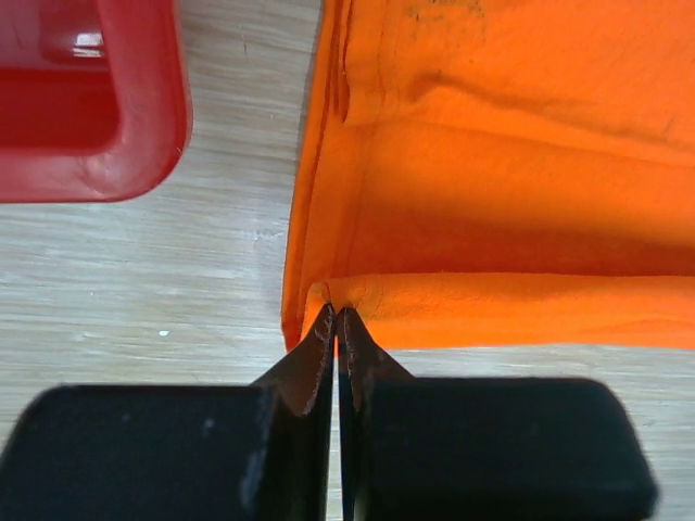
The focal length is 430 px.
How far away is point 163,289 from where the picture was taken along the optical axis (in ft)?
0.668

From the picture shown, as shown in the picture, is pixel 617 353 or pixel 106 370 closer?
pixel 106 370

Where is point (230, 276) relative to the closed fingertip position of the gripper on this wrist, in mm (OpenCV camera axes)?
(-53, -12, 56)

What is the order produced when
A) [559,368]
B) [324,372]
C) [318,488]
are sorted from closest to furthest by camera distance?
[318,488] → [324,372] → [559,368]

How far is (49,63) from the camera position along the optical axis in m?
0.144

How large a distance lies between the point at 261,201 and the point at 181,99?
0.315ft

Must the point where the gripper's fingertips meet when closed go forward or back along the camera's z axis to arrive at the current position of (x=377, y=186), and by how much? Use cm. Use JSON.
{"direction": "forward", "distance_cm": 4.3}

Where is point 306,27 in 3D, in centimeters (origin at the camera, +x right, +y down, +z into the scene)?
(-1.5, -8.7, 15.6)

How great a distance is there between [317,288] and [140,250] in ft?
0.270

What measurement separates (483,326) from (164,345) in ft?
0.541

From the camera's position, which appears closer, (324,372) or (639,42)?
(324,372)

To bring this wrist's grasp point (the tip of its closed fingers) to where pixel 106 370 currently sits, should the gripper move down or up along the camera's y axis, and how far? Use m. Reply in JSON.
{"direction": "down", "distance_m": 0.039}

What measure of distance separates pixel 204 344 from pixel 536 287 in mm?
174

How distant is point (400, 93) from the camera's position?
0.545ft

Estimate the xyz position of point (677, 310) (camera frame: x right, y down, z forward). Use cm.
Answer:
(18.6, 2.7, 23.8)

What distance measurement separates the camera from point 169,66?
0.088m

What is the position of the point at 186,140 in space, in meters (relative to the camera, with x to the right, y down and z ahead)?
(-0.037, -0.028, 0.098)

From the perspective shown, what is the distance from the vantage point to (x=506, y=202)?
0.205 m

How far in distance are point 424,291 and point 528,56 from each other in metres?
0.107

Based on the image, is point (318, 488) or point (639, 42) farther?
point (639, 42)

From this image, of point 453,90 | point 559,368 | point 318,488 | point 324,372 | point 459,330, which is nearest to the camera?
point 318,488

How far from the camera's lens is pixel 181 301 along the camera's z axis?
208 mm

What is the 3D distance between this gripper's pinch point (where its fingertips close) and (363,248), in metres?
0.063

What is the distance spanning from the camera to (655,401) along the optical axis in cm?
30.9

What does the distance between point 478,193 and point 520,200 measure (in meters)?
0.023

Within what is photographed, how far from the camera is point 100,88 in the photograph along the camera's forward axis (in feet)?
0.457

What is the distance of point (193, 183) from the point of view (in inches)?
7.07
